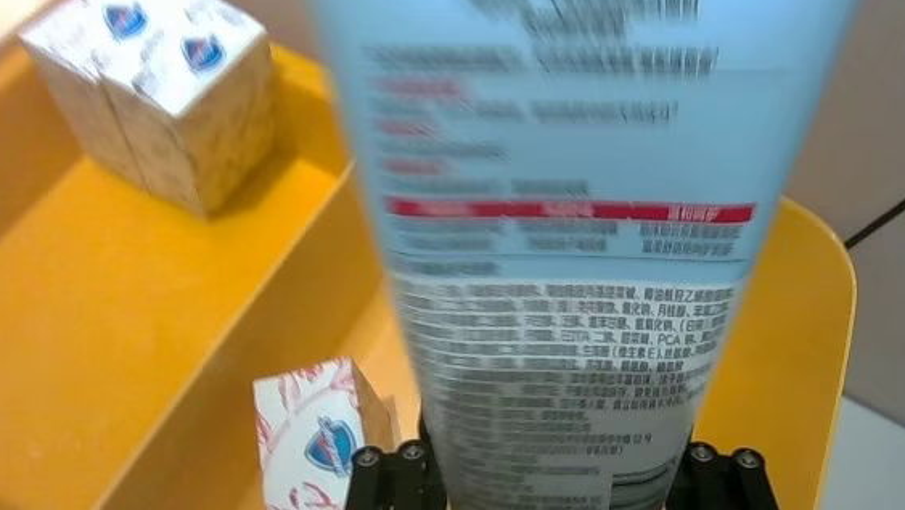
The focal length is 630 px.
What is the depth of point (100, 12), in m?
0.260
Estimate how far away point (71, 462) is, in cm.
28.2
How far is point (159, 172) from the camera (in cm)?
30.6
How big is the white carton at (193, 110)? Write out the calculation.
Actual span ≈ 8.2 cm
Opposite edges: (136, 157), (268, 49)
Span in the image = √((268 - 136)² + (157 - 49)²) = 171 px
